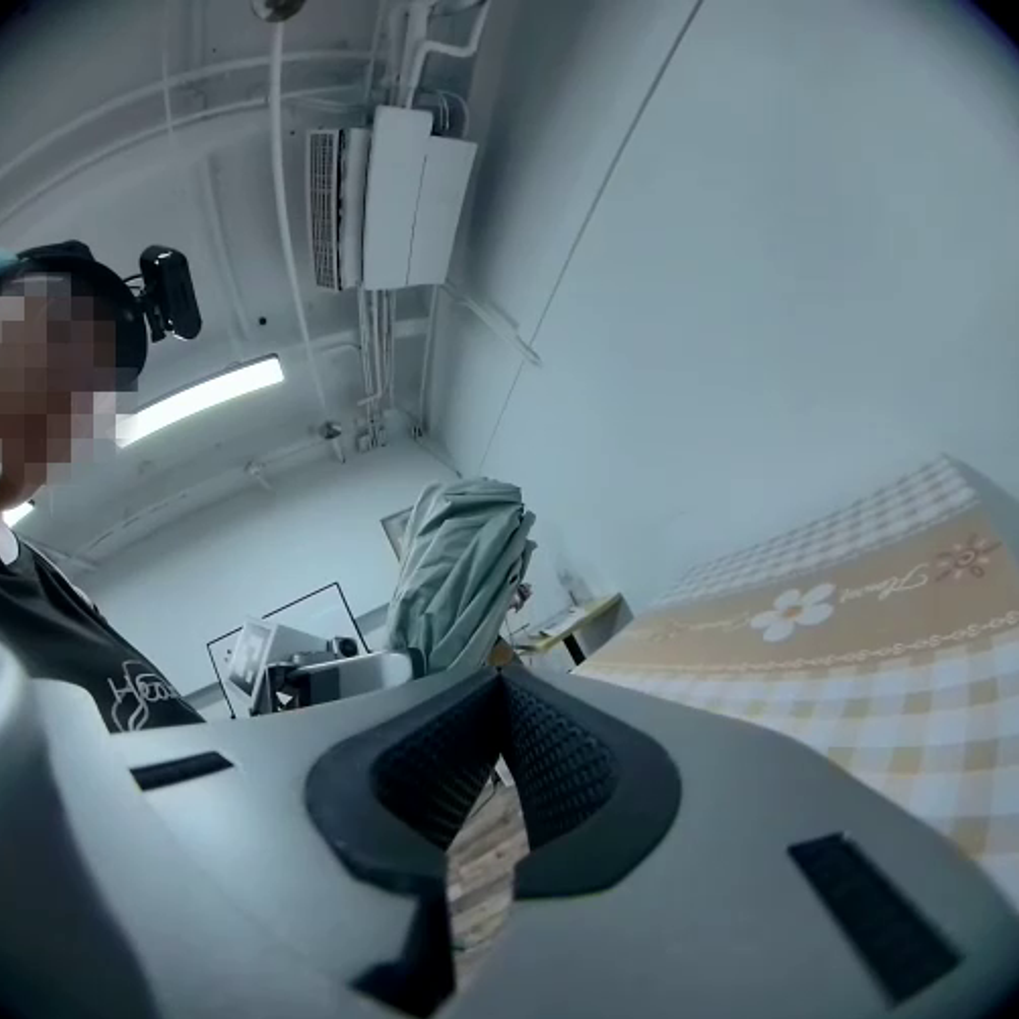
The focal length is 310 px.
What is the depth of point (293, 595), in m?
1.924
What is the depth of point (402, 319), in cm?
175.0
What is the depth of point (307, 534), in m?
2.076
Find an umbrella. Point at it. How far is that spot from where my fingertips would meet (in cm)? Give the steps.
Where the fingertips would meet: pixel (484, 658), depth ≈ 10.7 cm
Umbrella: pixel (463, 567), depth ≈ 16.3 cm
Forward = object depth − fingertip depth = 16.3 − 10.7 = 5.6 cm
Right of the fingertips ≈ -1.4 cm
Down from the fingertips ≈ -2.4 cm
Straight-line distance = √(forward² + right² + down²) = √(5.6² + (-1.4)² + (-2.4)²) = 6.3 cm
